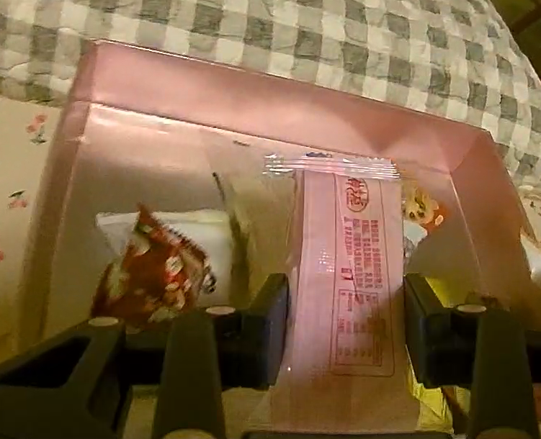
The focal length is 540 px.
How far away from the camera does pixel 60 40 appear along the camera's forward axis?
0.27m

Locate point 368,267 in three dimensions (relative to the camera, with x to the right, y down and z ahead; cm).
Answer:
(2.7, 1.4, 14.9)

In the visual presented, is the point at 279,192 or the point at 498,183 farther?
the point at 498,183

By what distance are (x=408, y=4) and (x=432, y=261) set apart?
6.88 inches

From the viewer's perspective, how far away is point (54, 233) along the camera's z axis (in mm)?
231

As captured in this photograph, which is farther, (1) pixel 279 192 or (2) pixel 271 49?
(2) pixel 271 49

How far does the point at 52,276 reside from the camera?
22.4 centimetres

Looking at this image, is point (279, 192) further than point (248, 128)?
No

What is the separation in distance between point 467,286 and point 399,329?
0.572 feet

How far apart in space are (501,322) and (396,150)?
0.25 meters

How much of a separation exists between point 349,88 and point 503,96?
4.71 inches

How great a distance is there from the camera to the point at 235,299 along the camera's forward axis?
0.22m

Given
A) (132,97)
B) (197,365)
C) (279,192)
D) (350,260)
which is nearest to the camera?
(197,365)

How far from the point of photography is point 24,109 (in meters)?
0.28

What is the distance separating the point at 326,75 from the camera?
305 mm

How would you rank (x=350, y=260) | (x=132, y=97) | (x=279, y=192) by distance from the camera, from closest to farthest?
(x=350, y=260)
(x=279, y=192)
(x=132, y=97)

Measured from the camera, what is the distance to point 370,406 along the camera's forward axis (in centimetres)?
13.2

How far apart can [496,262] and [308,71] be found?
15.9cm

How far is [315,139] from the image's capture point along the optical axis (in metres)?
0.32

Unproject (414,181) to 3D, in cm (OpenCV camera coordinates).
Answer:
(9.0, -2.3, 32.8)

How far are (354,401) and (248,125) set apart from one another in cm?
20.6

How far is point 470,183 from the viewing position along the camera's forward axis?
0.33m

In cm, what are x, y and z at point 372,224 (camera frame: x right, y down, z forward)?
(3.0, 0.2, 15.7)
